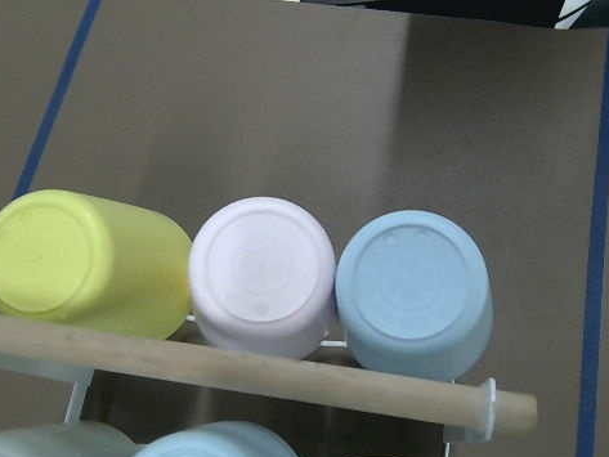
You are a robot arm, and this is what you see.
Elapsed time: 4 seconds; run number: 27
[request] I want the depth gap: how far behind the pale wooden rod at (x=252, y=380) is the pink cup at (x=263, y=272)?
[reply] 3.1 cm.
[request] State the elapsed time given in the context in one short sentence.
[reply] The elapsed time is 4 seconds.
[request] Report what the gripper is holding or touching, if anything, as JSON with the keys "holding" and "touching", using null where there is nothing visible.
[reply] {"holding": null, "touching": null}
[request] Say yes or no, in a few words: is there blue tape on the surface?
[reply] Yes, there is blue tape.
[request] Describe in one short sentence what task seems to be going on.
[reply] Cups seem to be getting placed on or taken off a rack.
